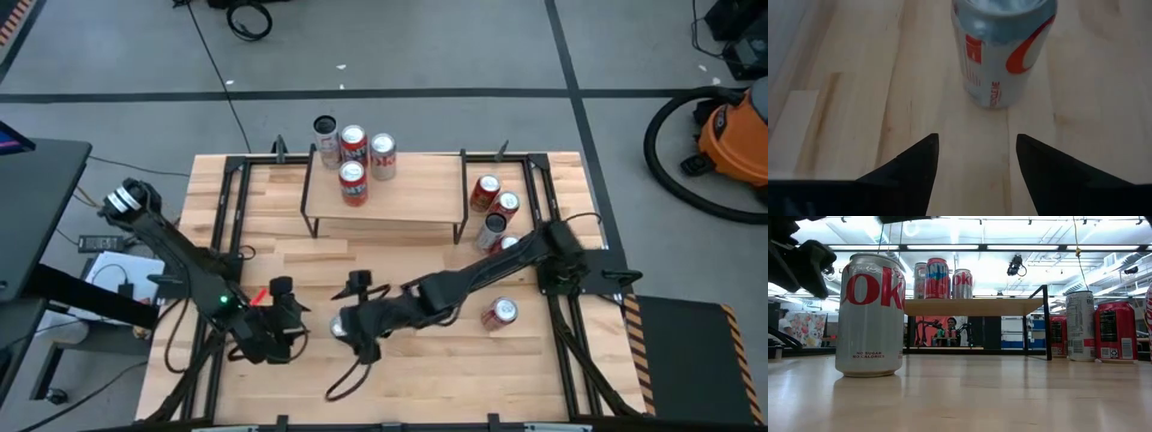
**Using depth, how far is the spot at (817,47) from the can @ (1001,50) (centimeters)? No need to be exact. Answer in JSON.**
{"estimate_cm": 27}

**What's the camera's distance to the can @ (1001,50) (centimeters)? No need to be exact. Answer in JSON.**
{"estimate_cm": 12}

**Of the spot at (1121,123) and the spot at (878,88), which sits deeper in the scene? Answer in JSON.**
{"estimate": "spot at (878,88)"}

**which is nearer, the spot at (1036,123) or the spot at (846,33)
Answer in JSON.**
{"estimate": "spot at (1036,123)"}

